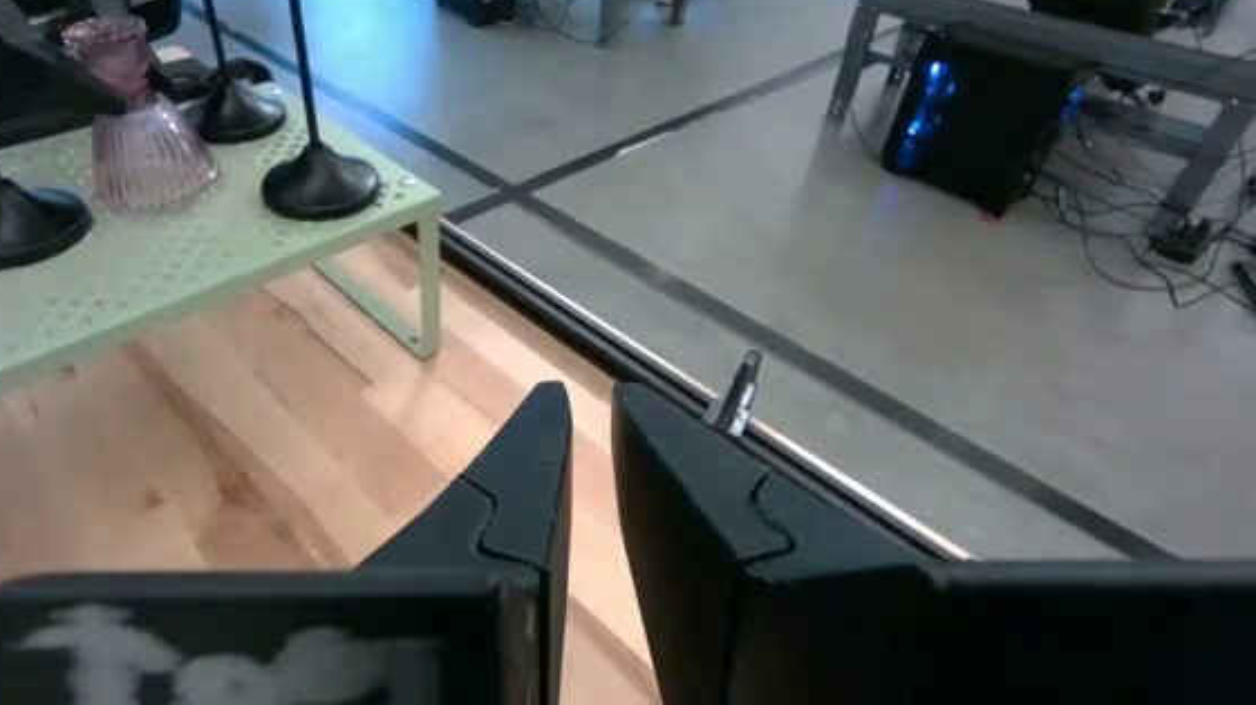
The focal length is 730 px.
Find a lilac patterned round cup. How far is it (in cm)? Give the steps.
Position in the image: (153, 164)
Opposite edges: (124, 19), (162, 210)
Size in the image = √((162 - 124)² + (210 - 19)²) = 195 px
Physical size ≈ 10.1 cm
Distance from the camera = focal length × physical size / size in the image = 730 × 10.1 / 195 = 37.8 cm
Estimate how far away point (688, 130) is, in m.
2.782
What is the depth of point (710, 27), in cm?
369.0
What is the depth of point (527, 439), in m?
0.083
